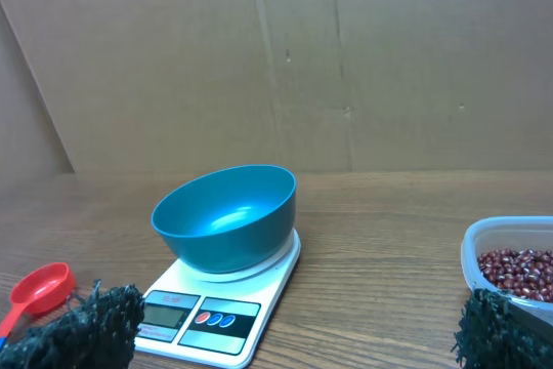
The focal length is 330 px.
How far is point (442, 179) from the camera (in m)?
0.56
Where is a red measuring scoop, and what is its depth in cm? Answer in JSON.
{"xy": [43, 290], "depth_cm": 42.5}
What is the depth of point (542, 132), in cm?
52.0
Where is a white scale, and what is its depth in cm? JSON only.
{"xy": [209, 309], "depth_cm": 33.9}
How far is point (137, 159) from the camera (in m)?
0.83
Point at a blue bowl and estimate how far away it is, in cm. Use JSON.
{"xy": [222, 219], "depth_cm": 45.7}
